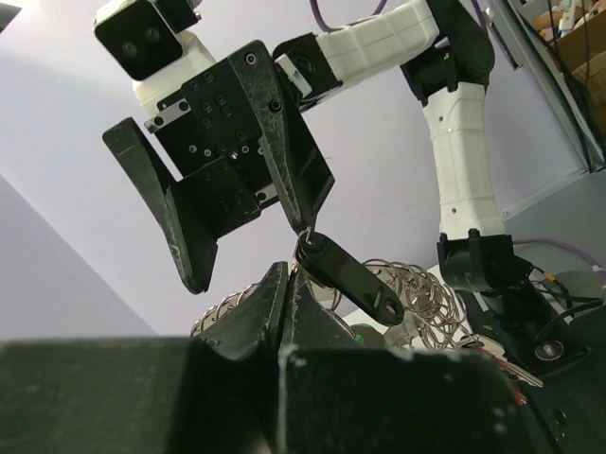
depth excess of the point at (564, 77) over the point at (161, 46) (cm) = 38.2
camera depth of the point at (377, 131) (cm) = 72.8
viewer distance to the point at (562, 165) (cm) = 70.3
